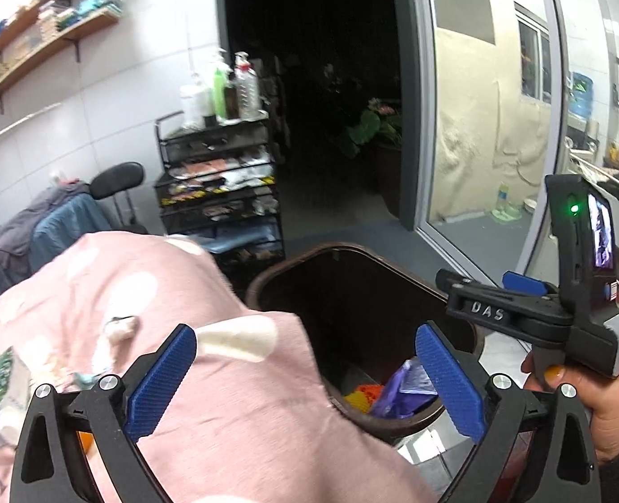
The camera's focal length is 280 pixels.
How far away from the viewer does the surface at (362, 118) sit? 2.04 m
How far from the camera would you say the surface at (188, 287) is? 0.31 m
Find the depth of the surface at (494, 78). 1.21 m
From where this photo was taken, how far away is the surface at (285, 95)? 3.15 m
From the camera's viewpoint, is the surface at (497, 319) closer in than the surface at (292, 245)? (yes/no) yes
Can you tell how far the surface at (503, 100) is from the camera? 1.30 m
